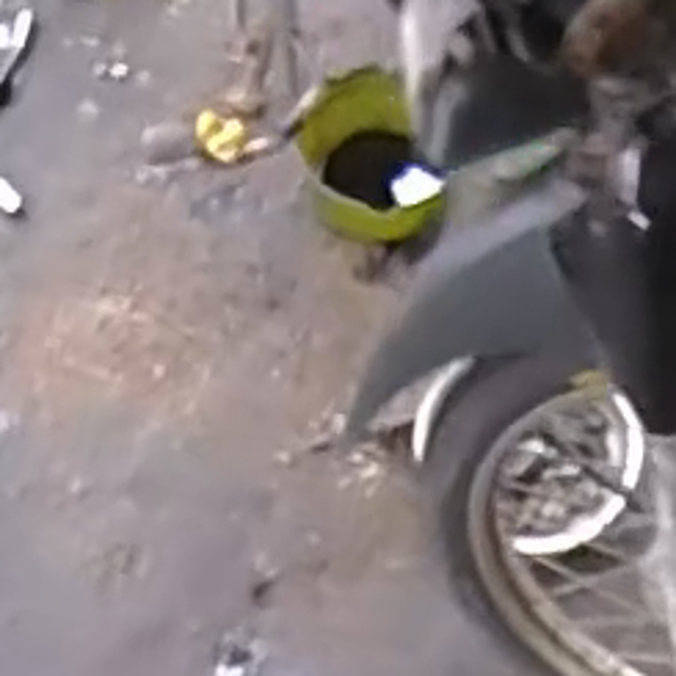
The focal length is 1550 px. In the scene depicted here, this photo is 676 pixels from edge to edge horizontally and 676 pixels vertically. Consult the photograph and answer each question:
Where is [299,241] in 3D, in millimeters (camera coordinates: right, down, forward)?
(-40, -101, 1612)

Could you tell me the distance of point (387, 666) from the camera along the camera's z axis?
1.398 metres

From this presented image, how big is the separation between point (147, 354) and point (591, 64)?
2.850 ft

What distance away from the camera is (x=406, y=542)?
4.753 feet

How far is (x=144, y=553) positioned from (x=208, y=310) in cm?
26.4

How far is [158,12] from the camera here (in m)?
1.767

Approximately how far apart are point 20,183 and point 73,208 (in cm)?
6.2

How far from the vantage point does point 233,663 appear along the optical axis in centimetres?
142.0

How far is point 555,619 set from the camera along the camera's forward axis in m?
1.311

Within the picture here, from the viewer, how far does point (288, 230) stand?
1.620m

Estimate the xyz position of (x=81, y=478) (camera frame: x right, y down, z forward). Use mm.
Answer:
(-249, 137, 1519)

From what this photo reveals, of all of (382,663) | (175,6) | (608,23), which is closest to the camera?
(608,23)

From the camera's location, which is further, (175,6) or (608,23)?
(175,6)

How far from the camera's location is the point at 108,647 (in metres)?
1.438

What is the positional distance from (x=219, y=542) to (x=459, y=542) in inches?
12.50

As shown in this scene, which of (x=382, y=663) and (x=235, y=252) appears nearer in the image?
(x=382, y=663)

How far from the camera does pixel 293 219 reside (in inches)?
63.78

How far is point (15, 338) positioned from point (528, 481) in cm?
54.0

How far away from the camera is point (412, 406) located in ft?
5.043

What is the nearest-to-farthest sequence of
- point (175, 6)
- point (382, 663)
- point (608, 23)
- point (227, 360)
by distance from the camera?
1. point (608, 23)
2. point (382, 663)
3. point (227, 360)
4. point (175, 6)

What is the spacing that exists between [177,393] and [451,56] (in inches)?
26.96

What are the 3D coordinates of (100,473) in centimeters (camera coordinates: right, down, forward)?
(-23.1, 13.2, 152.4)

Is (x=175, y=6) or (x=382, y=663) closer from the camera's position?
(x=382, y=663)
